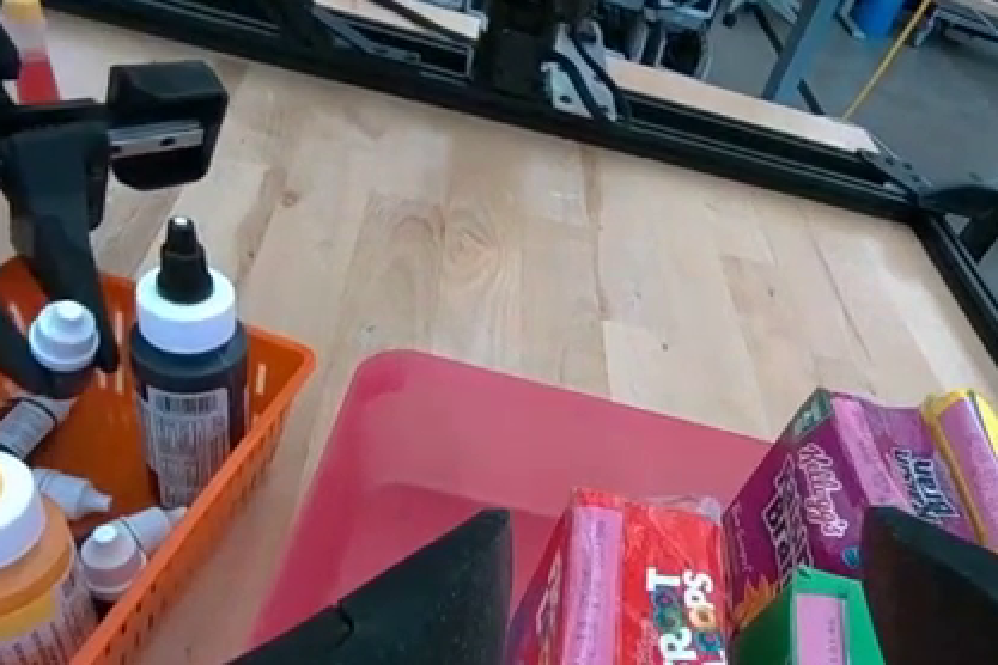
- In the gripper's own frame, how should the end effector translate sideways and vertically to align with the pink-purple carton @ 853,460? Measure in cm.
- It's 6.4 centimeters right and 4.4 centimeters down in the gripper's frame.
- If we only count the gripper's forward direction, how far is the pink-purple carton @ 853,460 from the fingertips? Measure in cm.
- Roughly 12.2 centimeters.
